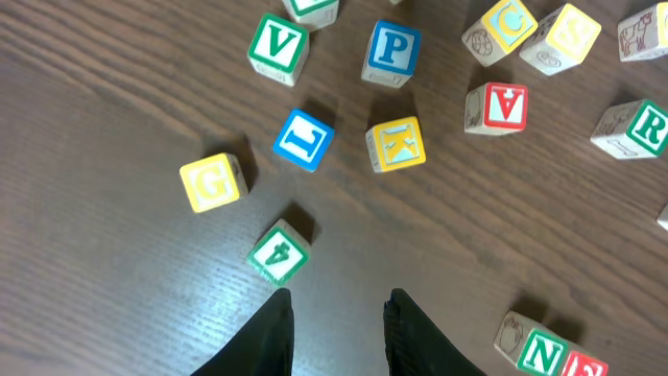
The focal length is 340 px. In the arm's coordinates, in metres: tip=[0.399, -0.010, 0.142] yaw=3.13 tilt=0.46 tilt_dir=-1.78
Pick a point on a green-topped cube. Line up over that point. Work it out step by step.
Green-topped cube: at (279, 255)
Going straight down, the gripper lands at: (314, 232)
Error right in the image ~ -0.023 m
Error up in the image ~ -0.010 m
Image right, in the arm's axes = (cos(yaw), sin(yaw)) = (cos(3.13), sin(3.13)) = (-1.000, 0.012)
Image up, in the arm's axes = (-sin(yaw), cos(yaw)) = (-0.012, -1.000)
Move = error right * image right + error up * image up = -0.023 * (-1.000, 0.012) + (-0.010) * (-0.012, -1.000) = (0.023, 0.010) m
New position = tip + move = (0.399, -0.010) + (0.023, 0.010) = (0.422, 0.000) m
Length of the move = sqrt(0.023**2 + 0.010**2) = 0.025 m
Lined up already (within 0.02 m)? 0.025 >= 0.02, so no
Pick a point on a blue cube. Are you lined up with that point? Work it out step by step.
Blue cube: at (305, 137)
Going straight down, the gripper lands at: (314, 232)
Error right in the image ~ -0.008 m
Error up in the image ~ 0.064 m
Image right, in the arm's axes = (cos(yaw), sin(yaw)) = (cos(3.13), sin(3.13)) = (-1.000, 0.012)
Image up, in the arm's axes = (-sin(yaw), cos(yaw)) = (-0.012, -1.000)
Move = error right * image right + error up * image up = -0.008 * (-1.000, 0.012) + 0.064 * (-0.012, -1.000) = (0.007, -0.064) m
New position = tip + move = (0.399, -0.010) + (0.007, -0.064) = (0.406, -0.074) m
Length of the move = sqrt(0.007**2 + (-0.064)**2) = 0.064 m
Lined up (within 0.02 m)? 0.064 >= 0.02, so no
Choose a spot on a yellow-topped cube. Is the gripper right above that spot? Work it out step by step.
Yellow-topped cube: at (212, 177)
Going straight down, the gripper lands at: (314, 232)
Error right in the image ~ -0.064 m
Error up in the image ~ 0.039 m
Image right, in the arm's axes = (cos(yaw), sin(yaw)) = (cos(3.13), sin(3.13)) = (-1.000, 0.012)
Image up, in the arm's axes = (-sin(yaw), cos(yaw)) = (-0.012, -1.000)
Move = error right * image right + error up * image up = -0.064 * (-1.000, 0.012) + 0.039 * (-0.012, -1.000) = (0.064, -0.040) m
New position = tip + move = (0.399, -0.010) + (0.064, -0.040) = (0.463, -0.050) m
Length of the move = sqrt(0.064**2 + (-0.040)**2) = 0.075 m
Lined up (within 0.02 m)? 0.075 >= 0.02, so no
